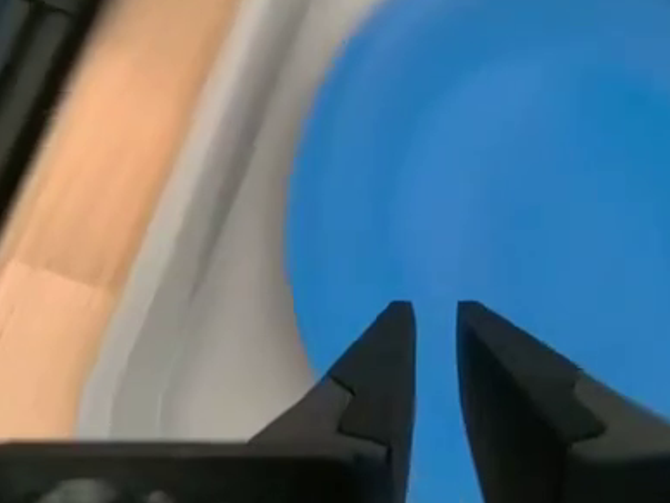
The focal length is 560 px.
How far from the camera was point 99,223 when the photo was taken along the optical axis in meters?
0.210

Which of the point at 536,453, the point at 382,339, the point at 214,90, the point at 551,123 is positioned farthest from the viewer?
the point at 551,123

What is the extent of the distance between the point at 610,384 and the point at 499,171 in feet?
0.330

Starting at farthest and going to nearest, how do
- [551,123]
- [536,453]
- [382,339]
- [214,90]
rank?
[551,123], [214,90], [382,339], [536,453]

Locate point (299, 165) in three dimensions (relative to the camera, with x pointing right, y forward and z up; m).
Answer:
(-0.013, 0.213, 0.033)

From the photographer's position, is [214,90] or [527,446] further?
[214,90]

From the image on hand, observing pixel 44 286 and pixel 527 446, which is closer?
pixel 527 446

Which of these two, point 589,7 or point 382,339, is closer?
point 382,339

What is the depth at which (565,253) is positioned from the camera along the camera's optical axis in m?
0.233

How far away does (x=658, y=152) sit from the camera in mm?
244

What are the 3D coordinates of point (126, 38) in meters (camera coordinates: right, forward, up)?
(-0.077, 0.212, 0.079)

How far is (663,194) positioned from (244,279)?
189 mm

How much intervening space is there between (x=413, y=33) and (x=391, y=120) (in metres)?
0.037

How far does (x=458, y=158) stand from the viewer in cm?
22.8

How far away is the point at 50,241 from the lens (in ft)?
0.676

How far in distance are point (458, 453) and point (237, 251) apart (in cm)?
11.7

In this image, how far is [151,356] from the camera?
0.206m

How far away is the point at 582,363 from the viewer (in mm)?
228

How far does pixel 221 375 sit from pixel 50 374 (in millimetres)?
60

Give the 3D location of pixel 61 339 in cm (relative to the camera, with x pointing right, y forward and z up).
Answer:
(-9.8, 20.9, -3.1)

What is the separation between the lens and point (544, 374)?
0.074m

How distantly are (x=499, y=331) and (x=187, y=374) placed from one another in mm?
160

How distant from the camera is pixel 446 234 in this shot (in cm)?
22.4
